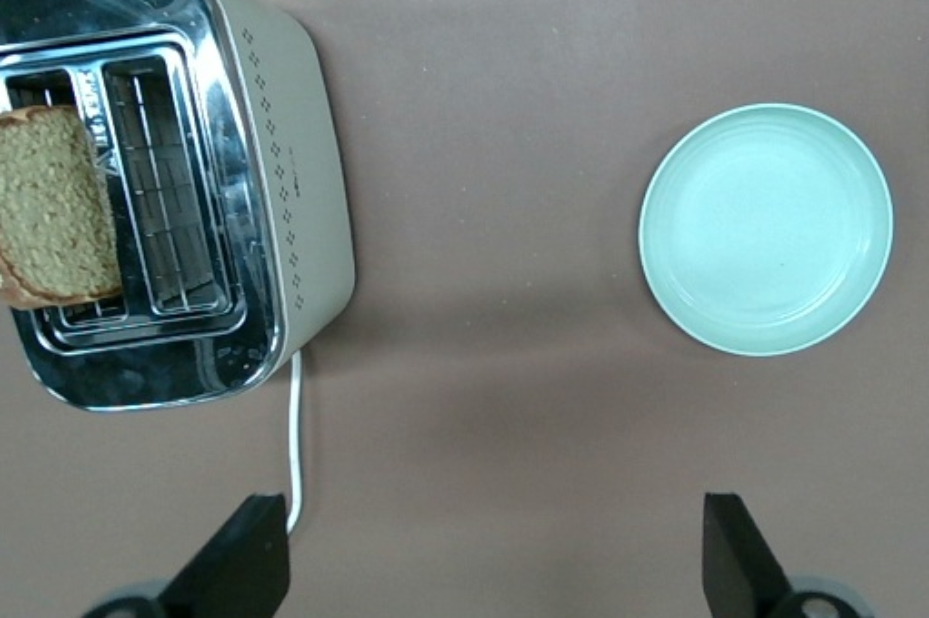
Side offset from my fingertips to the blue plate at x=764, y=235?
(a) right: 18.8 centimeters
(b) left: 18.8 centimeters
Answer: a
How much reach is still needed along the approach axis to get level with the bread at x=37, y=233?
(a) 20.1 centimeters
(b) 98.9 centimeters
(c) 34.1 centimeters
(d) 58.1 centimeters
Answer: a
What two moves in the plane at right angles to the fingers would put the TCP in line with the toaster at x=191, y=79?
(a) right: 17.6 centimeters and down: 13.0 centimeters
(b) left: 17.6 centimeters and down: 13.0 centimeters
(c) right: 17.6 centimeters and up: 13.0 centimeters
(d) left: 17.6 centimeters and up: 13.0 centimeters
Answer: d
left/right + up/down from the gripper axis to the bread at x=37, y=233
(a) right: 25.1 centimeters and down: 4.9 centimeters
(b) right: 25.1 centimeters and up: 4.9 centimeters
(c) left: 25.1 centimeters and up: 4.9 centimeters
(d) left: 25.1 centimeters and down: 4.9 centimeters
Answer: c
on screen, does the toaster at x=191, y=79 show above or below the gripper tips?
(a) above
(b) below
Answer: a
